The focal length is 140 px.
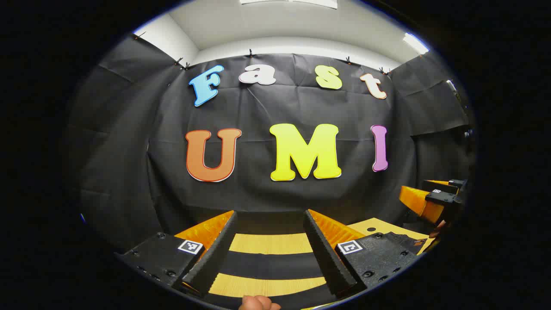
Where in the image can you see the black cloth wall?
[129, 172]

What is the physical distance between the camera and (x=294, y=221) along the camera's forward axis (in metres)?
0.561

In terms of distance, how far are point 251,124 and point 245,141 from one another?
0.328ft

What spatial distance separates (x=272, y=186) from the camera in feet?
1.868

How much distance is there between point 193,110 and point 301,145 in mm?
642

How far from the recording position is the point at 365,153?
0.596 metres

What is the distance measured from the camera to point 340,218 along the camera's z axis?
57.8cm

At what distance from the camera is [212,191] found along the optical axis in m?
0.557

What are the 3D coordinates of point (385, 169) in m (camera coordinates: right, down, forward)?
(0.619, 0.077, 0.583)

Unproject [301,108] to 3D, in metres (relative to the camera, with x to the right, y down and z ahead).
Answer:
(0.136, -0.281, 0.640)

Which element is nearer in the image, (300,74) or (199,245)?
(199,245)

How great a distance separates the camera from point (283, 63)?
69.3cm

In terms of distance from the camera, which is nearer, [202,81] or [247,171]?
[247,171]

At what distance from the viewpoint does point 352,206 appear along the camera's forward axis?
22.86 inches

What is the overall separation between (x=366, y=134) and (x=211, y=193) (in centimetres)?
84.0

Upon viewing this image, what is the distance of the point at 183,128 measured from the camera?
0.632m

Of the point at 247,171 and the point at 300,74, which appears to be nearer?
the point at 247,171

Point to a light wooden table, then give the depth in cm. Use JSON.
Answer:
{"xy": [270, 243], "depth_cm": 49.6}

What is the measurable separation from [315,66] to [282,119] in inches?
20.68
